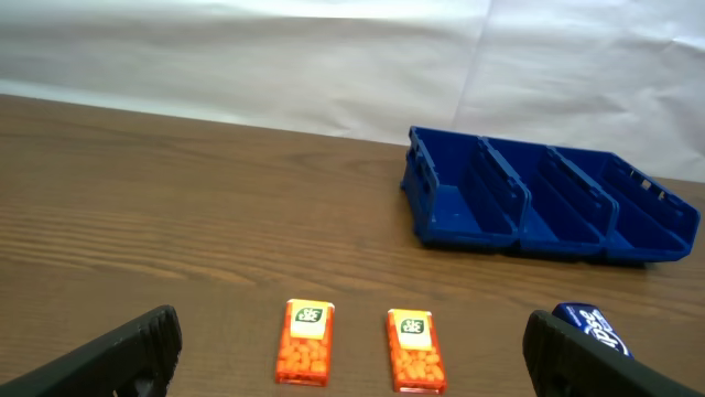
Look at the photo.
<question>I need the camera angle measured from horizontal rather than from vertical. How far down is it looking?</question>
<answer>33°.</answer>
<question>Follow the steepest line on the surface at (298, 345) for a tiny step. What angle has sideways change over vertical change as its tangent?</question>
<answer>83°.</answer>
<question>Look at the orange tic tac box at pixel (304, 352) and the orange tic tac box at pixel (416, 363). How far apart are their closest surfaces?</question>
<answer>42mm.</answer>
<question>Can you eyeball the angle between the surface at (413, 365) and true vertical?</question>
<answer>84°.</answer>
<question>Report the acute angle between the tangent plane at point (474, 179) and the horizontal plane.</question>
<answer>87°.</answer>
